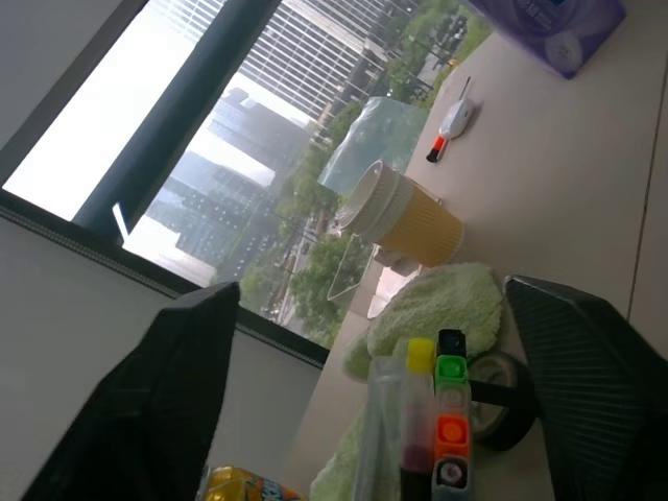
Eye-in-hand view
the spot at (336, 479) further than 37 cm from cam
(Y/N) N
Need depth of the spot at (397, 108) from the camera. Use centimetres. roughly 93.7 cm
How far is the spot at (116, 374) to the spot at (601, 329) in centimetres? roughly 7.9 cm
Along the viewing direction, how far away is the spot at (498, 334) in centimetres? roughly 26.3 cm
